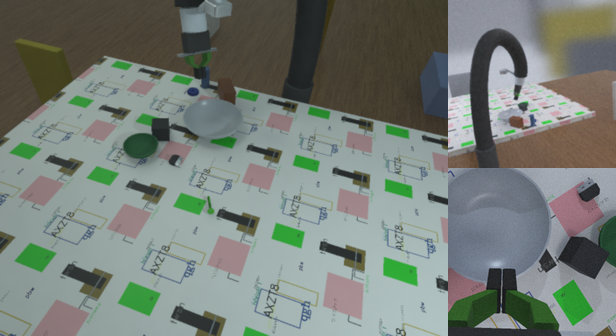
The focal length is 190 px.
Q1. Give me the range from the camera to the plug near (589,191). Give it in mm.
A1. 300

Q2. Camera-to-bowl near (491,221) range? Give it in mm.
A2. 273

Q3. What's the camera depth reading for the surface at (537,312)? Give it in mm.
A3. 119

Q4. Give me the range from the camera to the surface at (453,221). Give it in mm.
A4. 254

Q5. Tell me the distance from the viewpoint to the surface at (522,222). Give it in mm.
A5. 284

Q6. So how far away from us is the surface at (589,248) in this picture? Give it in mm.
A6. 274

Q7. is the surface at (458,200) behind the surface at (547,256) depth-wise
A7. No

Q8. What is the depth value of the surface at (583,257)? Give it in mm.
A8. 273

